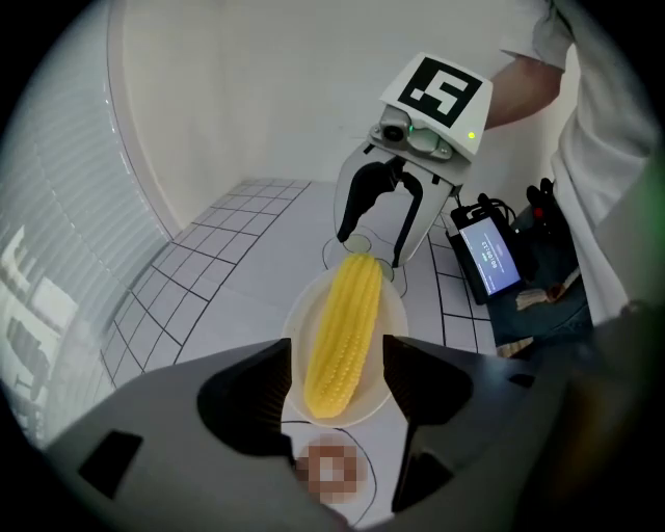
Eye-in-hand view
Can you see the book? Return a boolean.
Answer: False
